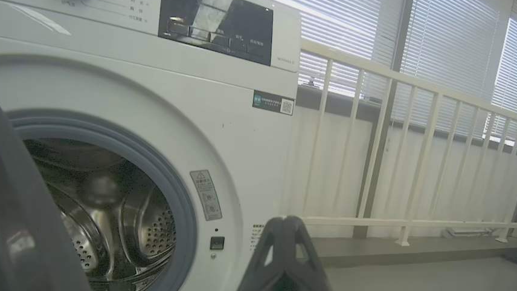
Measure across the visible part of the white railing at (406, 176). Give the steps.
Actual span ≈ 77.3 cm
Edges: (390, 229), (437, 84)
Span in pixels = sqrt((437 - 390)^2 + (229 - 84)^2) = 152 px
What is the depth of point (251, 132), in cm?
41.7
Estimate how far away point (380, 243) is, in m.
1.68
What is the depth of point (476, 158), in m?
1.72
